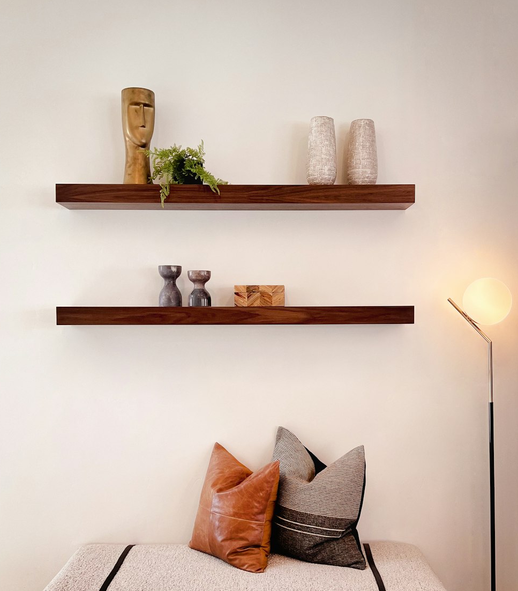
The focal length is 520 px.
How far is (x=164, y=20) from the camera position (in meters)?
2.14

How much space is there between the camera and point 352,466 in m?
1.93

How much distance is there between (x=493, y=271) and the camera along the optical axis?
2140 mm

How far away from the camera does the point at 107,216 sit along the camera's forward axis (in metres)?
2.13

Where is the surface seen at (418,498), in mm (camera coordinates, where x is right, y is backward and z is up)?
(654, -2124, -833)

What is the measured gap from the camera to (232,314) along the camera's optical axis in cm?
197

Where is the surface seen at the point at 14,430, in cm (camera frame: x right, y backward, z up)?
(-100, -213, -55)

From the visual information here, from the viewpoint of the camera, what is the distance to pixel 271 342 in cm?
213

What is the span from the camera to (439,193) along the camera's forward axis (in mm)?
2140

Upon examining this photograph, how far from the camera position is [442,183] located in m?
2.14

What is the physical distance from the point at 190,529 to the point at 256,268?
110cm

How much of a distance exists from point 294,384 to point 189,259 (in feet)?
2.21

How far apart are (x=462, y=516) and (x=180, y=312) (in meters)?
1.42

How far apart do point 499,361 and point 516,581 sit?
897 millimetres

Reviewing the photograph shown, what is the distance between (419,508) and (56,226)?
74.4 inches

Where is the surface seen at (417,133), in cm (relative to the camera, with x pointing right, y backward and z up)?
(66, -214, 67)

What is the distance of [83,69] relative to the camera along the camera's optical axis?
2.13m

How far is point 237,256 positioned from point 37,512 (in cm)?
133
